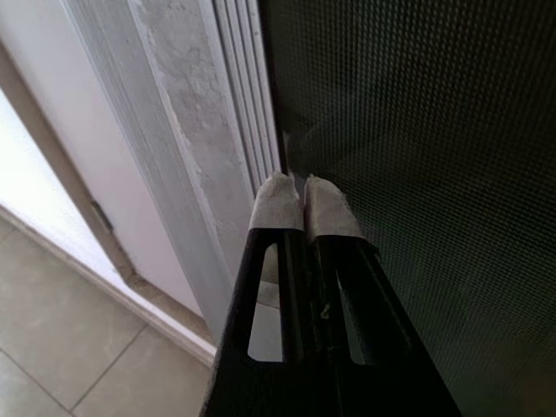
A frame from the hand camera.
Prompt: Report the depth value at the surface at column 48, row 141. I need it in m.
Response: Somewhere near 0.941 metres.

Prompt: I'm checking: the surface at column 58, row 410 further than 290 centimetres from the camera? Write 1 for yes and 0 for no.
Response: 0

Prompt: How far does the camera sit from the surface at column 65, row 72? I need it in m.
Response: Its depth is about 0.714 metres.

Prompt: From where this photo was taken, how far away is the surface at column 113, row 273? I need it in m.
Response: The surface at column 113, row 273 sits about 1.304 metres away.

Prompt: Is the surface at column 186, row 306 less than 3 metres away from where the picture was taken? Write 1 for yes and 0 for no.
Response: 1

